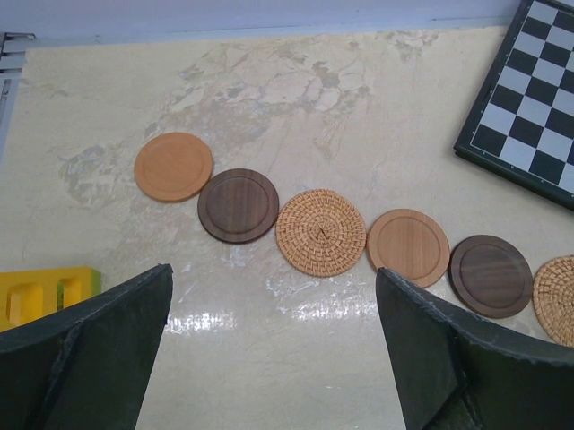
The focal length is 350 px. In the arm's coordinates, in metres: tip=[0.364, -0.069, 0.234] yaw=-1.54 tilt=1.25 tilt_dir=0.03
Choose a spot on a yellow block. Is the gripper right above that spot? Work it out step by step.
Yellow block: pixel (45, 290)
Where the gripper would land: (280, 328)
Offset right in the picture: about -0.179 m
Offset up in the picture: about 0.017 m
Picture right, in the arm's axes = (cos(yaw), sin(yaw)) = (cos(-1.54), sin(-1.54)) = (0.031, -1.000)
Picture up, in the arm's axes = (-sin(yaw), cos(yaw)) = (1.000, 0.031)
Move = offset right * picture right + offset up * picture up = -0.179 * (0.031, -1.000) + 0.017 * (1.000, 0.031) = (0.011, 0.180) m
New position = tip + move = (0.364, -0.069) + (0.011, 0.180) = (0.375, 0.111) m
Distance to move = sqrt(0.011^2 + 0.180^2) = 0.180 m
Lined up (within 0.02 m)? 0.180 >= 0.02, so no
